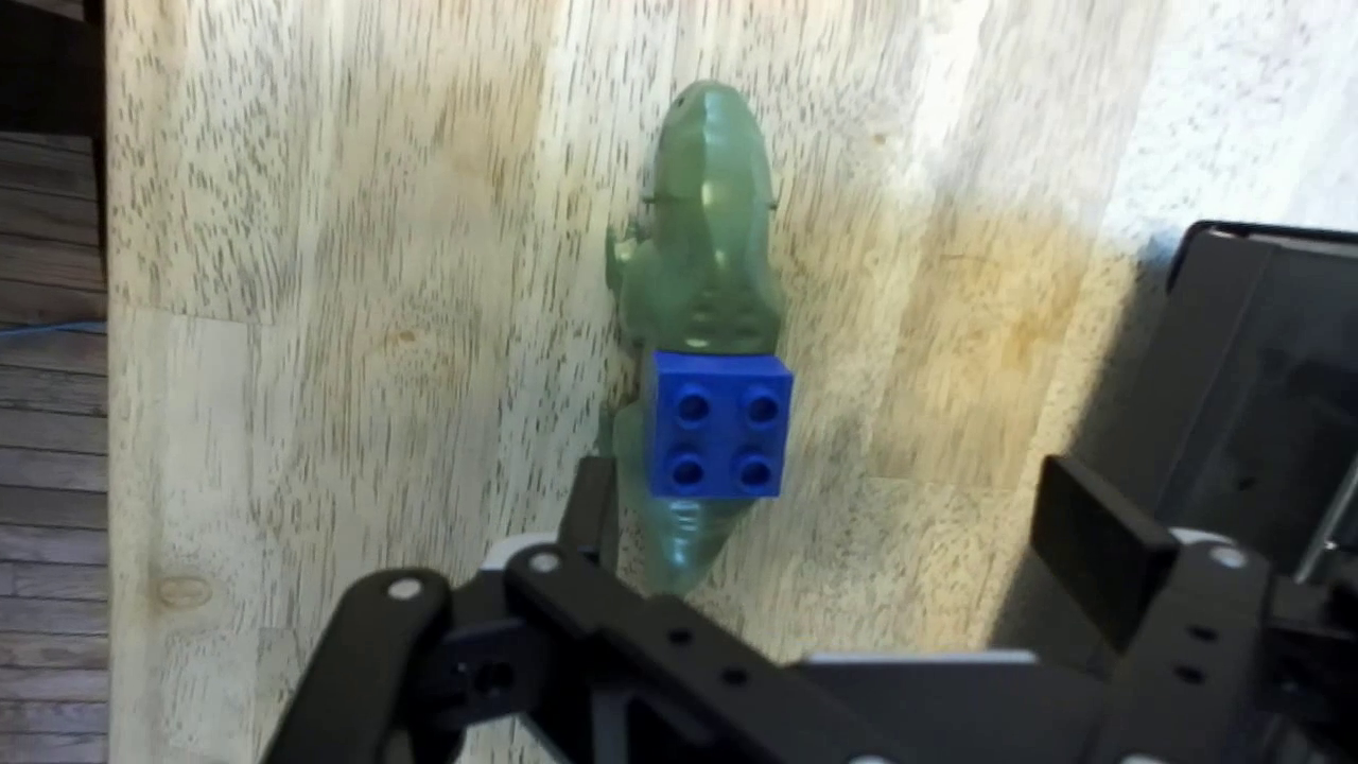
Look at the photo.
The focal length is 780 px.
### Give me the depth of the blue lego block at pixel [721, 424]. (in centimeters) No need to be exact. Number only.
20

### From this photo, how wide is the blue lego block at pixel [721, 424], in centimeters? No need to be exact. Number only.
4

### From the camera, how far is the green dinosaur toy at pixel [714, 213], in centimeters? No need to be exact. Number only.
19

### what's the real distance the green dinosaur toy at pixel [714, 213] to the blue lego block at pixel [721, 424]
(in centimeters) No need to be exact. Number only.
5

